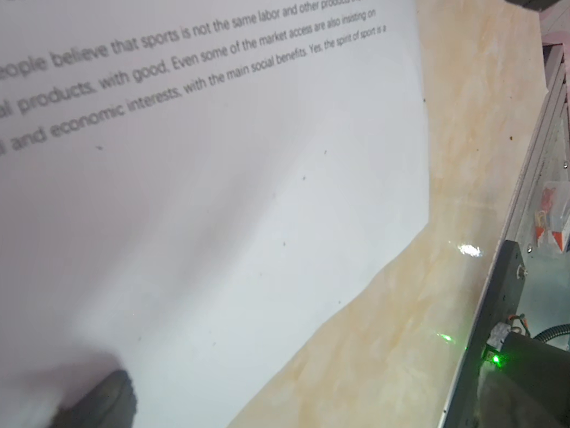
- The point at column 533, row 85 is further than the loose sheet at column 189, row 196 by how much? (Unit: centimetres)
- 20.2 cm
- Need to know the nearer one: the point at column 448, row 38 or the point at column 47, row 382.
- The point at column 47, row 382
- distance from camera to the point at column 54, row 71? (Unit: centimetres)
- 7.3 cm
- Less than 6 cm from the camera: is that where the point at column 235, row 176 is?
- No
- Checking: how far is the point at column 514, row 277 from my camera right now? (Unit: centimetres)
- 31.9 cm
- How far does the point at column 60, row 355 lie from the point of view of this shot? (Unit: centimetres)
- 8.6 cm
